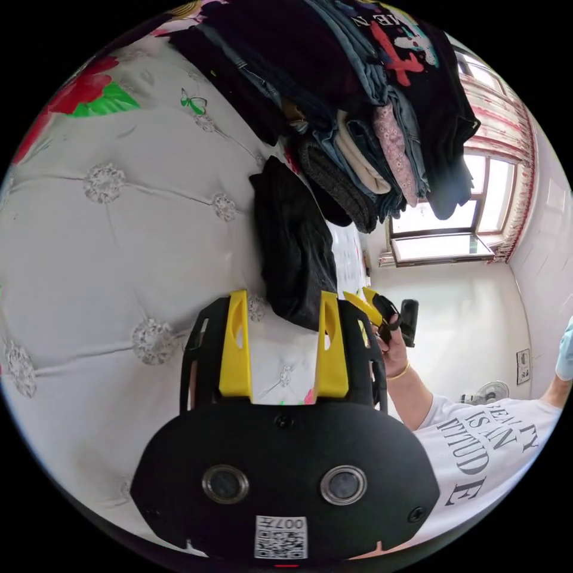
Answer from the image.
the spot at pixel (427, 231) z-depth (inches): 62.5
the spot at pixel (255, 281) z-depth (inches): 6.9
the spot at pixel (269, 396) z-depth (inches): 6.9
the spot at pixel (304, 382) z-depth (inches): 10.0
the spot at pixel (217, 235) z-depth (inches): 5.3
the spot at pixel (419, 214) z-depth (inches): 60.1
